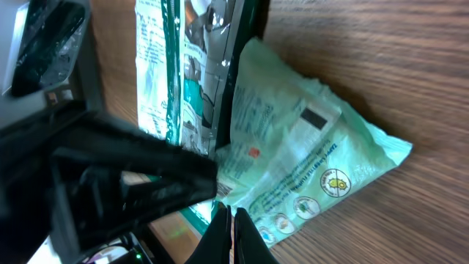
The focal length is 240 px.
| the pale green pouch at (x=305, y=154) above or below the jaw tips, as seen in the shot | Above. |
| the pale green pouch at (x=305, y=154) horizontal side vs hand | Right. |
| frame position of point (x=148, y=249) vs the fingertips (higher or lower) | Lower. |
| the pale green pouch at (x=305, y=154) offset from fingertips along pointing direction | 2.1 centimeters. |
